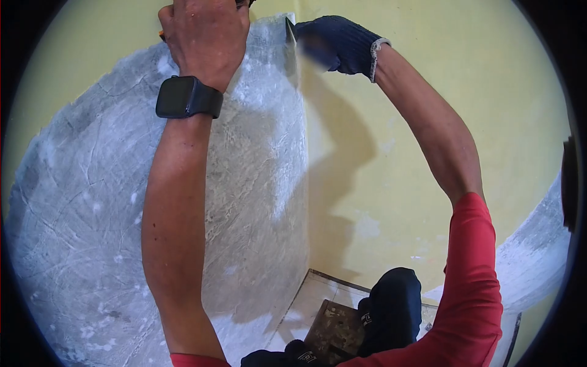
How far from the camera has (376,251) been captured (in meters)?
0.800

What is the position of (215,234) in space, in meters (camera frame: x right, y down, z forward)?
(-0.130, 0.088, 0.301)

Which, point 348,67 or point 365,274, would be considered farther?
point 365,274

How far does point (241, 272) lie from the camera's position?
16.63 inches

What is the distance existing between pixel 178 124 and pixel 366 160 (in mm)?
500

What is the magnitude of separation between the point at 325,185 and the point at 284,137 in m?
0.311

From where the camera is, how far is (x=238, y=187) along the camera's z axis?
0.329 m

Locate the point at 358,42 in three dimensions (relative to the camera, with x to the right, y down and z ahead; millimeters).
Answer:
(82, -169, 166)

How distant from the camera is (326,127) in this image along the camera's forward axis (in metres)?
0.507

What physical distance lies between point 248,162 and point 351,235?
66.1cm

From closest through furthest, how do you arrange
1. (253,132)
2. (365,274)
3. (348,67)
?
1. (348,67)
2. (253,132)
3. (365,274)

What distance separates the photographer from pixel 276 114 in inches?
14.63

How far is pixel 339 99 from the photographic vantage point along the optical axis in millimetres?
424

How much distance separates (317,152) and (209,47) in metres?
0.499

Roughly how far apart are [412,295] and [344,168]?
425 mm

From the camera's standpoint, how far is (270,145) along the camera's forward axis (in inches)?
15.28

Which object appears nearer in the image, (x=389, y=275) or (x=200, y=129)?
(x=200, y=129)

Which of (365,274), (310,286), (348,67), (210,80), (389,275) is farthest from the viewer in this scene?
(310,286)

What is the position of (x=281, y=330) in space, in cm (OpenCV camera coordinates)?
(-6.2, 114.4, 113.6)

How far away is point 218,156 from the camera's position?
0.262 metres

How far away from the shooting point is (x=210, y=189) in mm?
265

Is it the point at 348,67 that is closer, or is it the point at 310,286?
the point at 348,67

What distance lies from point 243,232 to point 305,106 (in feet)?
1.186
